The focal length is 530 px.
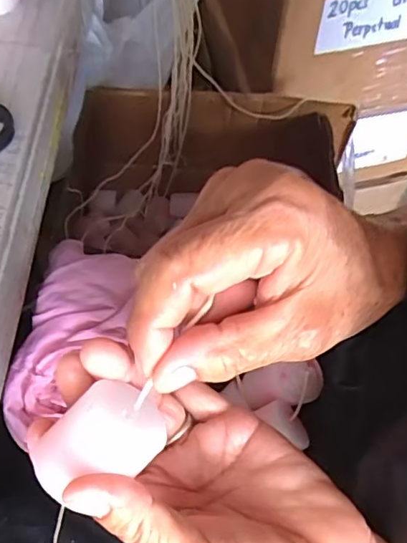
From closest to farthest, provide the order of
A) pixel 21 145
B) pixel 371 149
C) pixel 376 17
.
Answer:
pixel 21 145 < pixel 376 17 < pixel 371 149

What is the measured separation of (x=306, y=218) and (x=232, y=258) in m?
0.025

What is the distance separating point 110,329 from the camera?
0.350 meters

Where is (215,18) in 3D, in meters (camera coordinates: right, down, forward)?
(0.006, -0.439, 1.097)

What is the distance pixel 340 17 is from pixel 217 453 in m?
0.650

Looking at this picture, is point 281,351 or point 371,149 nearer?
point 281,351

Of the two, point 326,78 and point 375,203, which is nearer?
point 326,78

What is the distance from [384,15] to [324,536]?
70.2 centimetres

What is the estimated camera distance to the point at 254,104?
708 millimetres

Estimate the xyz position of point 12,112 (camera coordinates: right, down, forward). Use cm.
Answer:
(-11.1, -8.8, 31.4)

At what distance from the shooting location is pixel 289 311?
189 mm

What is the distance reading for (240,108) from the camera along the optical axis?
713 millimetres

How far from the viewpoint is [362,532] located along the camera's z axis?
19.3 cm

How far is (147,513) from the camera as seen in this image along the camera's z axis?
16.5 cm

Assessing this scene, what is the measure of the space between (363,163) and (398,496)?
0.841 metres

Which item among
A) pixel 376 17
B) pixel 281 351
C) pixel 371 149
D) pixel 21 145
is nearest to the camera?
pixel 281 351

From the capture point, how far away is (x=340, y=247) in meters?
0.189

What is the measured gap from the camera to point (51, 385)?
349mm

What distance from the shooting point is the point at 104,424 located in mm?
174

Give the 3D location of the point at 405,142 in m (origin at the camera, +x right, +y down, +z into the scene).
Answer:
(0.310, -0.188, 0.985)

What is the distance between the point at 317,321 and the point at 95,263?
0.225 m

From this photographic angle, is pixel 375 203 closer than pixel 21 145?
No

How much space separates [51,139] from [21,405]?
17.8cm
